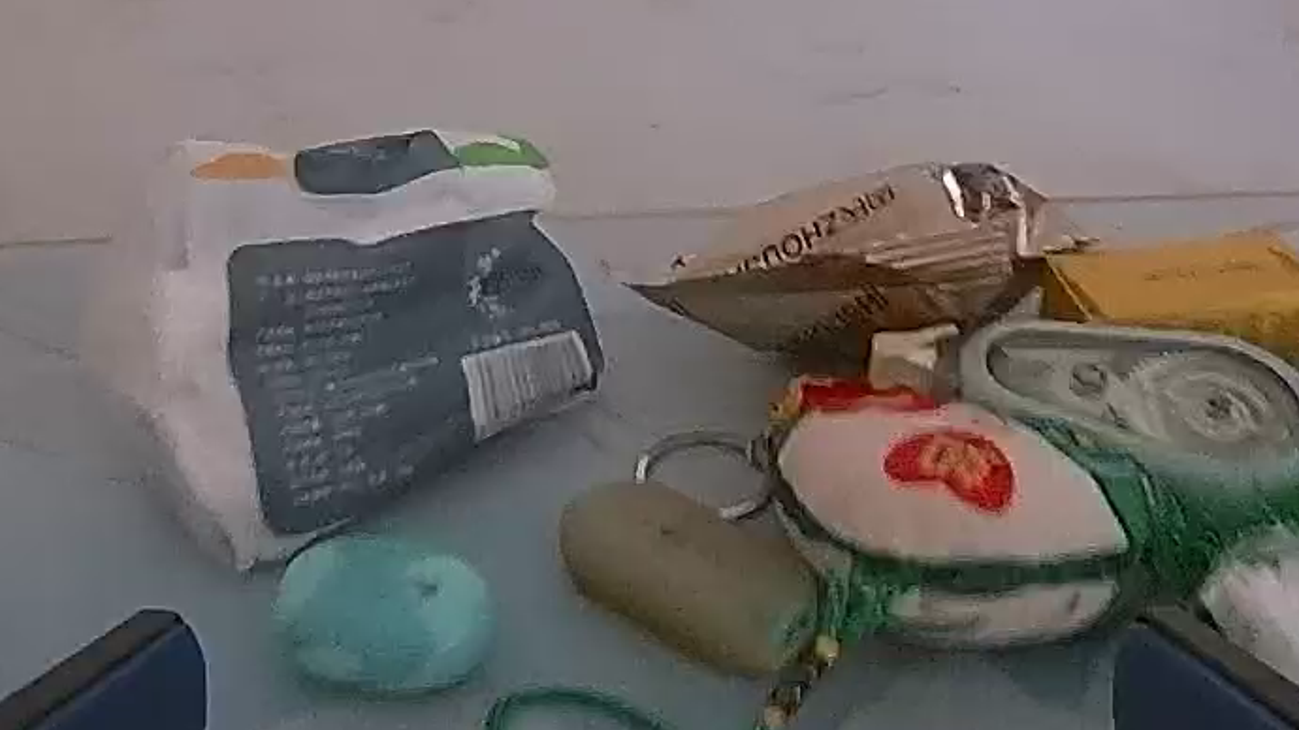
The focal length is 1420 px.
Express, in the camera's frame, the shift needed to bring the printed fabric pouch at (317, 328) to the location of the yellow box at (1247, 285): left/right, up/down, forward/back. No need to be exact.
Right 210 millimeters / up 9 millimeters / forward 41 millimeters.
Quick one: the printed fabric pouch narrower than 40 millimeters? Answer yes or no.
No.
